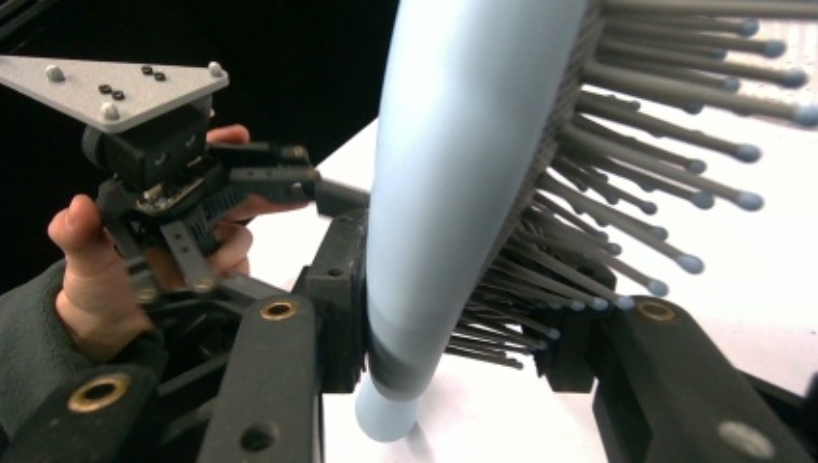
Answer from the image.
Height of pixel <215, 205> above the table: 12.2 cm
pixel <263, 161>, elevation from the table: 12.1 cm
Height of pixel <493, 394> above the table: 0.0 cm
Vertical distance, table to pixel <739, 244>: 0.0 cm
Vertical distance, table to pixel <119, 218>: 14.8 cm
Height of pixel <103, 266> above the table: 13.0 cm
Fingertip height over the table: 12.1 cm
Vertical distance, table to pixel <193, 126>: 15.8 cm
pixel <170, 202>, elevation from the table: 14.0 cm
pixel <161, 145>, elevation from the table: 16.3 cm
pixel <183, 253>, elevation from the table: 12.5 cm
